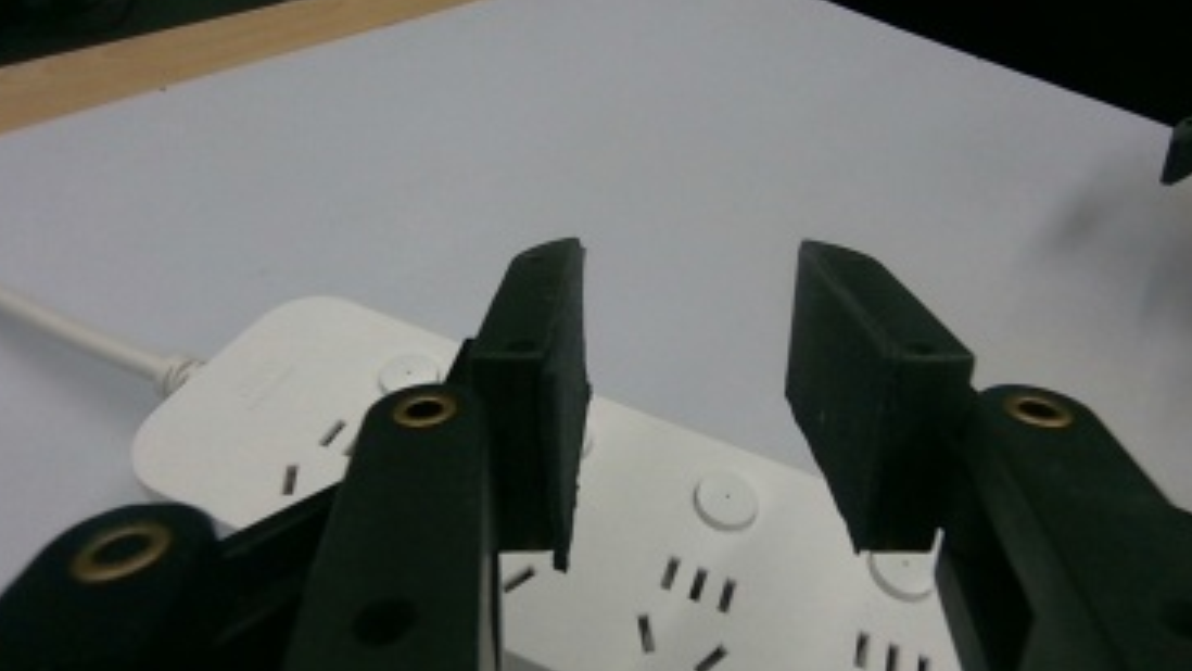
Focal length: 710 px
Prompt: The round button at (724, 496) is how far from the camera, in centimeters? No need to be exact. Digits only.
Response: 17

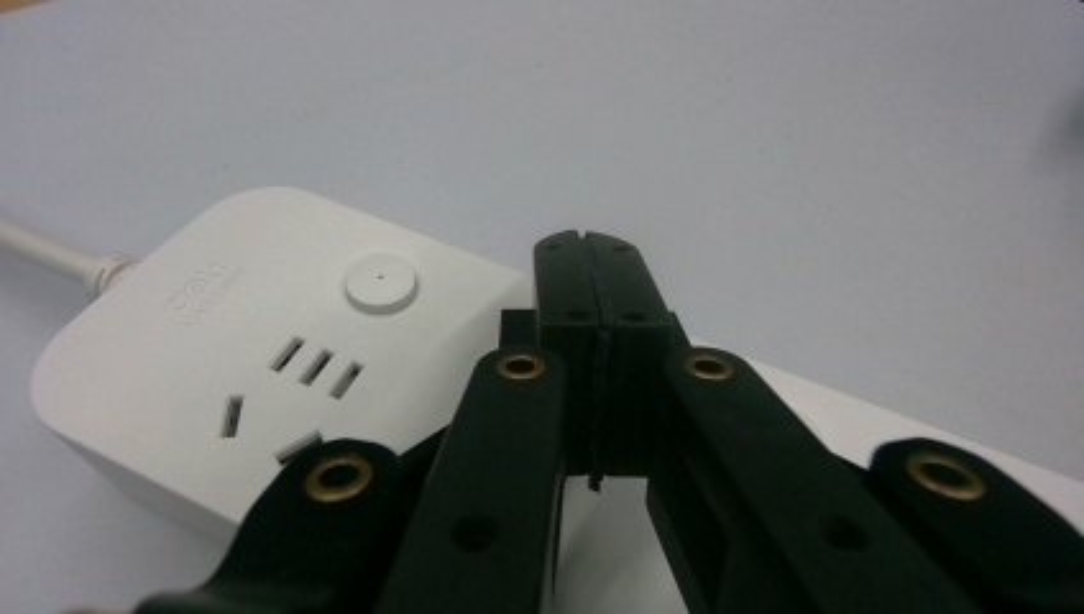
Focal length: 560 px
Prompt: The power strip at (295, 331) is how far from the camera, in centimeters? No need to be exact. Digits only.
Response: 11

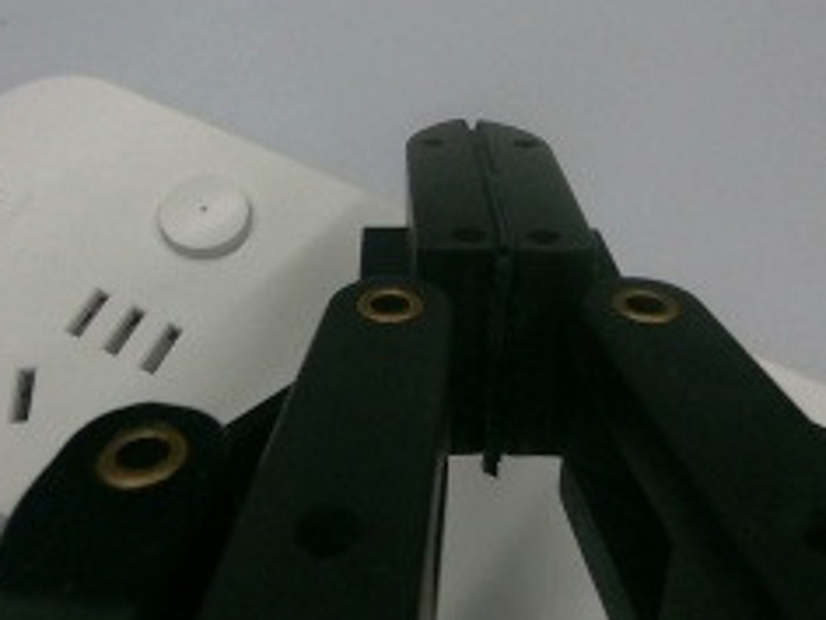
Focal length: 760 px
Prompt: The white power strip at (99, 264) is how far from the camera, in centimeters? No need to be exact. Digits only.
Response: 12

